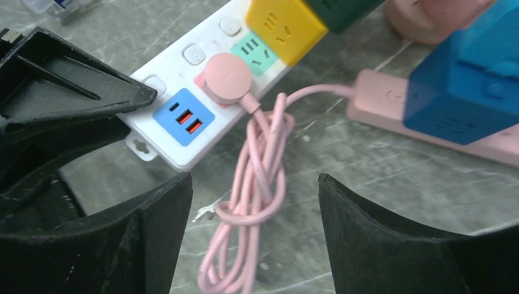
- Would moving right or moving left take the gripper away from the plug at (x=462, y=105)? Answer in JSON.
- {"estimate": "left"}
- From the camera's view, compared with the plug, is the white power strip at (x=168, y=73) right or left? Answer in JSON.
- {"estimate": "left"}
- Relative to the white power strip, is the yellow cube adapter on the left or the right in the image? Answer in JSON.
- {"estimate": "right"}
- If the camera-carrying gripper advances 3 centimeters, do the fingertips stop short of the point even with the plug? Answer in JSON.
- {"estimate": true}
